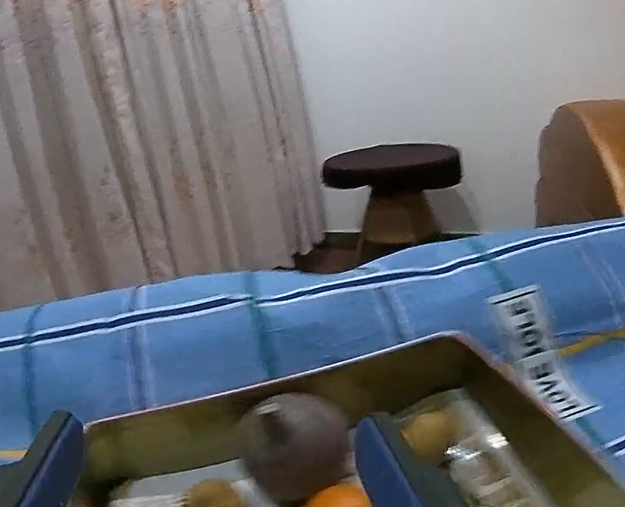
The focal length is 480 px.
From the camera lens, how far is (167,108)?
154.0 cm

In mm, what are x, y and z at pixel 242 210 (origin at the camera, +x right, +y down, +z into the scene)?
(-289, -179, 1990)

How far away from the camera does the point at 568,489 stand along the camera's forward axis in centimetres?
16.2

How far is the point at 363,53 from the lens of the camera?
2.29m

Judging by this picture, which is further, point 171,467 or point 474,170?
point 474,170

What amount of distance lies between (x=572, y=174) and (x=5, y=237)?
5.291 feet

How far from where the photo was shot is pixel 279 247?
2.24 metres

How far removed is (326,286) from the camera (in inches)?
11.40

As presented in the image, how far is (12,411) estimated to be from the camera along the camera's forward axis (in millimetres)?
252

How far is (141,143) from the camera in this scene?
4.553 ft

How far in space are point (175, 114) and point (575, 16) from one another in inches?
74.20

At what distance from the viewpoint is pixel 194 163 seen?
1.67 meters

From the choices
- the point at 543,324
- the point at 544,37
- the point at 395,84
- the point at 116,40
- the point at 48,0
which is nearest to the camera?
the point at 543,324

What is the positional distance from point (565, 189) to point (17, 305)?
5.533 ft

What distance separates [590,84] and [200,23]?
5.876 ft

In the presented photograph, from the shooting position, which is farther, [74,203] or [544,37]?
[544,37]

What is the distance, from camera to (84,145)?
1182 millimetres

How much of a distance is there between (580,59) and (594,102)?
978 mm

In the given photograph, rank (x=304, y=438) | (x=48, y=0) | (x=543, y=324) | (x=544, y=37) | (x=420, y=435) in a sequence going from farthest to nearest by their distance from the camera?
(x=544, y=37), (x=48, y=0), (x=543, y=324), (x=420, y=435), (x=304, y=438)

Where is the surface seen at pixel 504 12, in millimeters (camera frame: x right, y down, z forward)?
(963, -1138, 1964)

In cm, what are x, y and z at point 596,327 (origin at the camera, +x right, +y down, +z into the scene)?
(18.6, 4.2, 27.0)

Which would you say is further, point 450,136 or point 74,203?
point 450,136

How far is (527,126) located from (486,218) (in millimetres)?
526
